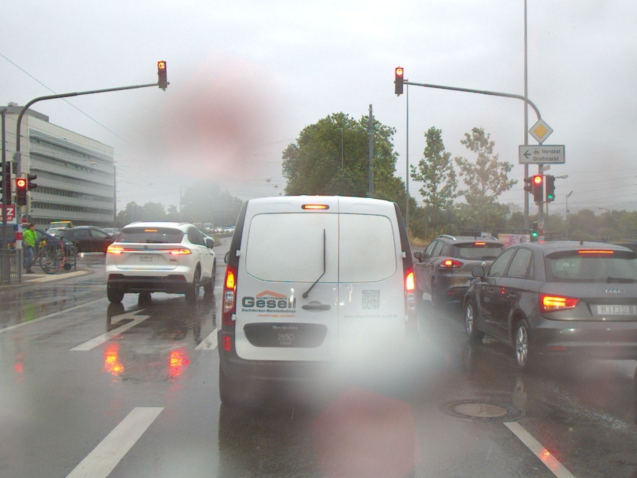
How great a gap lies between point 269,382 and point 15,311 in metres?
19.5

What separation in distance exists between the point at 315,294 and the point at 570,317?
305 cm

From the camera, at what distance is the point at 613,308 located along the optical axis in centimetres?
725

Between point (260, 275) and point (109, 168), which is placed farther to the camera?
point (109, 168)

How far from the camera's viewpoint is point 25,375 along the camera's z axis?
2277 cm

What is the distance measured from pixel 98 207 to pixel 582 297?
9957 mm

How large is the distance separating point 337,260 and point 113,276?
953 centimetres

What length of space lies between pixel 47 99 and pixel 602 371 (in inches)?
806

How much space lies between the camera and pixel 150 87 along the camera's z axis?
904 inches

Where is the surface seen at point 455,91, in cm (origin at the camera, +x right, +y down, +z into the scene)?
(457, -471, 2327)

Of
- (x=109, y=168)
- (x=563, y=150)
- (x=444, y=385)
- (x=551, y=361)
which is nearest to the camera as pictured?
(x=444, y=385)

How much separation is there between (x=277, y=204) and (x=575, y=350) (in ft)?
11.8

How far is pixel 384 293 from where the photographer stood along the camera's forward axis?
5.78 meters

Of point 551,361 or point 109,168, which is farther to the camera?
point 109,168

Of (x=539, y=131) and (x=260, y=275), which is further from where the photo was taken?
(x=539, y=131)

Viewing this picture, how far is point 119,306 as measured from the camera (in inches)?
562

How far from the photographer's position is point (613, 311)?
7259 mm

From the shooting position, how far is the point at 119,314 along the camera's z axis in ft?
47.1

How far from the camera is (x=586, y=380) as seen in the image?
7080mm

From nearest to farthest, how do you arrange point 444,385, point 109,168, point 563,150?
point 444,385, point 109,168, point 563,150

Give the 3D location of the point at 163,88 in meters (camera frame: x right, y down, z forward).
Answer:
(-4.96, -4.59, 22.58)

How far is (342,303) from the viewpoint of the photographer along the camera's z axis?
573 cm

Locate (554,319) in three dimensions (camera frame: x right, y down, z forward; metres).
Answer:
(2.47, 0.81, 7.29)
